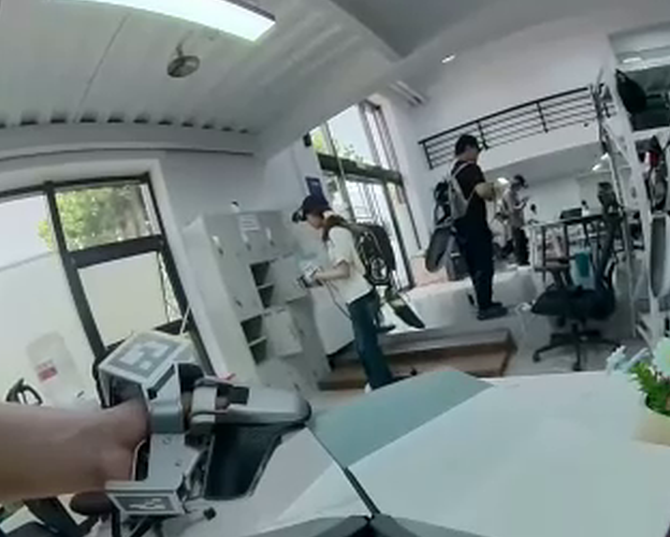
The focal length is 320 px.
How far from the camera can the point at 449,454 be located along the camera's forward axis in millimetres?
268

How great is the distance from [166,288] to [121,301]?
0.46 meters

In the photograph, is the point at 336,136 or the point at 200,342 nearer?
the point at 200,342

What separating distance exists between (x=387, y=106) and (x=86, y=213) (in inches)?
201.59

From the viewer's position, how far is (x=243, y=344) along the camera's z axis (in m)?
2.68

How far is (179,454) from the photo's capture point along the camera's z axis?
0.717ft

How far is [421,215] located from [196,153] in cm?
387.9

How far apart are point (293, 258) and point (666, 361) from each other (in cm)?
312.9

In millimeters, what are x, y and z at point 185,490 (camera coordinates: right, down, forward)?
(-126, 168, 210)

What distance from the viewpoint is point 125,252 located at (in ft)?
9.19

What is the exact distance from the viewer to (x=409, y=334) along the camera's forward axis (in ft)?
10.92

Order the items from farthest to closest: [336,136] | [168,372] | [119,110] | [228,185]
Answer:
[336,136]
[228,185]
[119,110]
[168,372]

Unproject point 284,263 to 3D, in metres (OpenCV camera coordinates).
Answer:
(-0.480, -0.058, 3.168)

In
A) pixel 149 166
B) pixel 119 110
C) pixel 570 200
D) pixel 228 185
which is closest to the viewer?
pixel 119 110

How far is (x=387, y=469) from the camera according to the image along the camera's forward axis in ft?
0.91

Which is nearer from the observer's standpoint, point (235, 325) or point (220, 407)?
point (220, 407)

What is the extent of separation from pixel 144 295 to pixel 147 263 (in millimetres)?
307

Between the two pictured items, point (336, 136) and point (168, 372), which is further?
point (336, 136)

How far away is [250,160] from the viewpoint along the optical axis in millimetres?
3852

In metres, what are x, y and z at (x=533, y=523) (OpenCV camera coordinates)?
(0.135, 0.166, 0.149)

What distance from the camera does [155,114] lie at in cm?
279.9

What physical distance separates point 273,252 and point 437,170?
4.27m

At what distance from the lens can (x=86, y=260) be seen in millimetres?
2505
